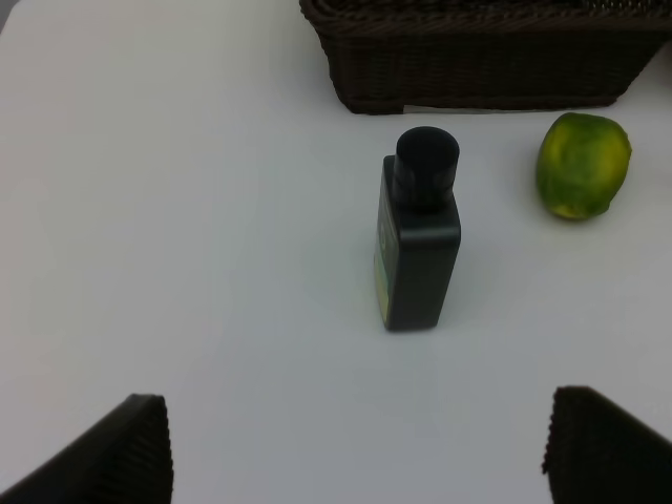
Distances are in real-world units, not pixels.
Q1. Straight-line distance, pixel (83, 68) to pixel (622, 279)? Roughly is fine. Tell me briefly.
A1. Around 0.47 m, point to point.

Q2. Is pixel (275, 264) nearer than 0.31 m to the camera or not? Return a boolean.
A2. false

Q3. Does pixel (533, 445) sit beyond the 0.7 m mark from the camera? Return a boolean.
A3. false

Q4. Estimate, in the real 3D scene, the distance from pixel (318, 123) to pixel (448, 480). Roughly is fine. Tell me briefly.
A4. Somewhere around 0.30 m.

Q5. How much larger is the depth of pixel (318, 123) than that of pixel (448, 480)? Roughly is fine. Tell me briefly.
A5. About 0.17 m.

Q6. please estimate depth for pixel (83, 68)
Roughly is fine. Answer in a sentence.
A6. That's 0.56 m.

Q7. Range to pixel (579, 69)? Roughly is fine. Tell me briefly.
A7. Around 0.49 m.

